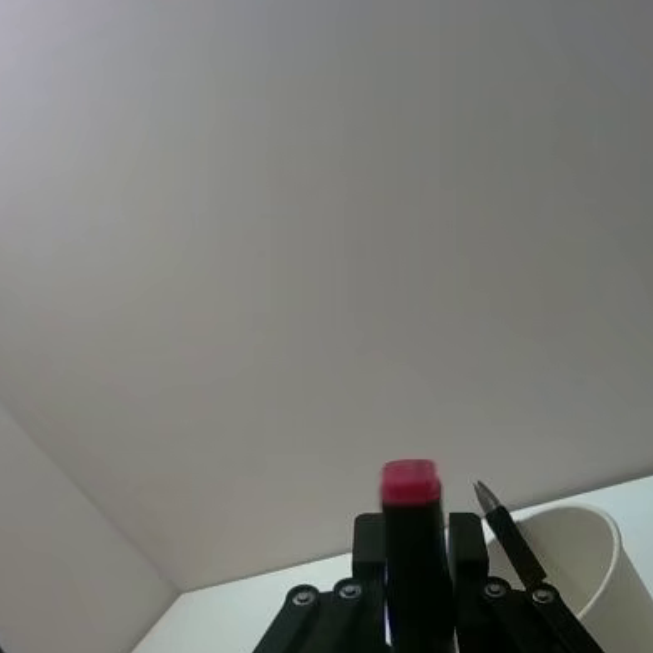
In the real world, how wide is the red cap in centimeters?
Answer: around 1.3 cm
